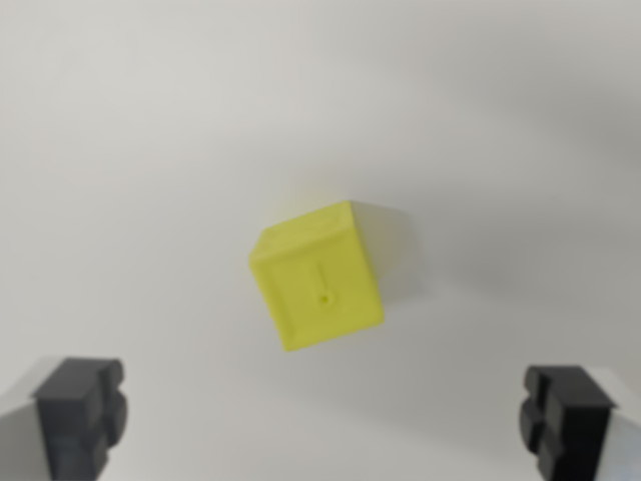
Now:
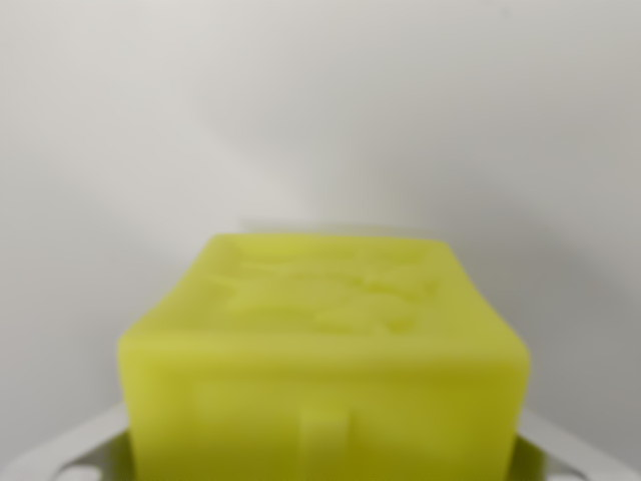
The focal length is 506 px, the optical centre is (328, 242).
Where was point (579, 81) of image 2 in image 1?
[384, 118]
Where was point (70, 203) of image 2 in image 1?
[198, 247]
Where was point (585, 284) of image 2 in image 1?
[429, 200]
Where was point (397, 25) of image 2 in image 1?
[300, 127]
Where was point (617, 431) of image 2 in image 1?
[480, 262]
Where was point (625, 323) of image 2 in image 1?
[456, 210]
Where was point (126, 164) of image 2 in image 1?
[214, 223]
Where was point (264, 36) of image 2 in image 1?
[250, 151]
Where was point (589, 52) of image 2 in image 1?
[382, 105]
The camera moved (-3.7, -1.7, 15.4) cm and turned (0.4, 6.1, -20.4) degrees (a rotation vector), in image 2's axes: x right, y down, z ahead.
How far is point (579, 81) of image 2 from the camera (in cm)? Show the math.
In image 1: (384, 118)
Lens distortion: small
Corrected for the turn = (384, 118) rotated by (-0.4, -6.1, 20.4) degrees = (370, 140)
Disparity in x = 370 - 579 = -209 px
Pixels from centre = 370 - 328 = 42 px
Depth = (focal length · move right - pixels from centre · move ahead) / disparity = (506 · (-3.7) - 42 · 15.4) / (-209) = (-1872.2 - 646.8) / (-209) = -2519 / (-209) = 12.1 cm
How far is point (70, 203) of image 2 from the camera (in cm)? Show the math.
In image 1: (198, 247)
Lens distortion: small
Corrected for the turn = (198, 247) rotated by (-0.4, -6.1, 20.4) degrees = (146, 194)
Disparity in x = 146 - 70 = 76 px
Pixels from centre = 146 - 328 = -182 px
Depth = (focal length · move right - pixels from centre · move ahead) / disparity = (506 · (-3.7) - (-182) · 15.4) / 76 = (-1872.2 - (-2802.8)) / 76 = 930.6 / 76 = 12.2 cm
